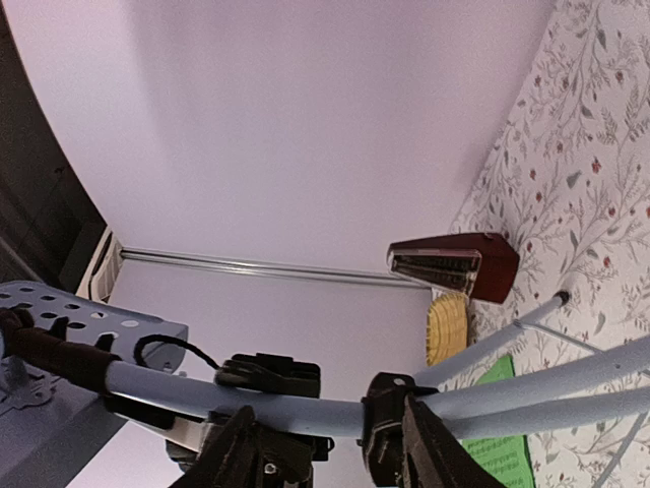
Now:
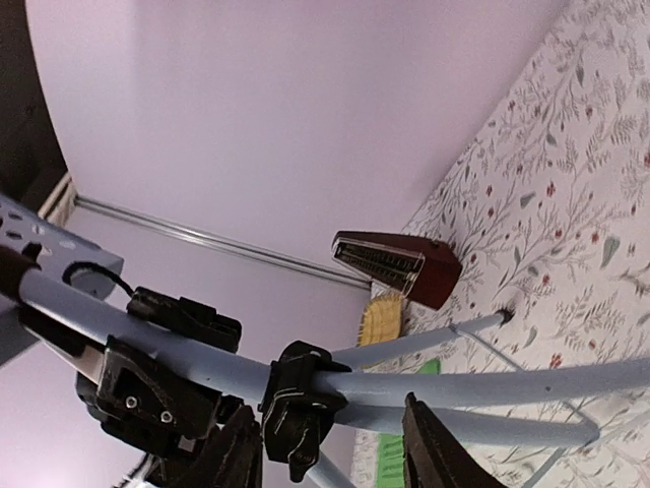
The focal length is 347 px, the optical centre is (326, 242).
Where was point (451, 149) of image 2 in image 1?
[486, 136]
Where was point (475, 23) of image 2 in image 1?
[483, 4]
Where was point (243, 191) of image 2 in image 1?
[286, 217]
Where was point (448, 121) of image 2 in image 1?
[477, 109]
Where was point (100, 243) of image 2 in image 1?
[154, 291]
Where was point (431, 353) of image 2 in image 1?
[502, 348]
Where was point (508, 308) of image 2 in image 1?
[572, 294]
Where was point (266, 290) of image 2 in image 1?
[328, 308]
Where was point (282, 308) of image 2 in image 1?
[347, 323]
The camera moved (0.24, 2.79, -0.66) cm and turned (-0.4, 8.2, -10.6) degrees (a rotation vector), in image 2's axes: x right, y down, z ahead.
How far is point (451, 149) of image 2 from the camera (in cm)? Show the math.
Same point in image 1: (486, 136)
Lens distortion: too large to triangulate
Estimated depth ≈ 62.4 cm
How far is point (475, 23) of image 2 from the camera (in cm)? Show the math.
Same point in image 1: (483, 4)
Lens distortion: too large to triangulate
Estimated depth ≈ 42.2 cm
